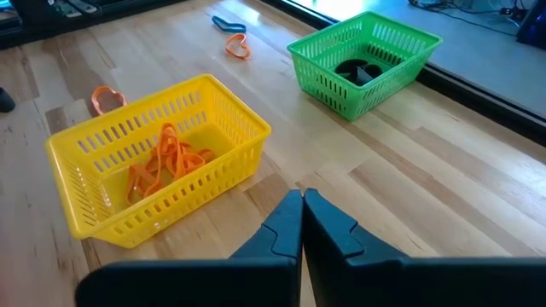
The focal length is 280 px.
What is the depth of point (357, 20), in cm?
36.7
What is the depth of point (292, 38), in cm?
44.6
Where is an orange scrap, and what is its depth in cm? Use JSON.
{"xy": [147, 184], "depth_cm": 25.0}
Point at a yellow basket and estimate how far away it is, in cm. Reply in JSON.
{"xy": [94, 150], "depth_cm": 24.6}
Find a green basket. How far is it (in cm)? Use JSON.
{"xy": [372, 38], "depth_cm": 38.5}
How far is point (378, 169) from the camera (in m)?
0.268
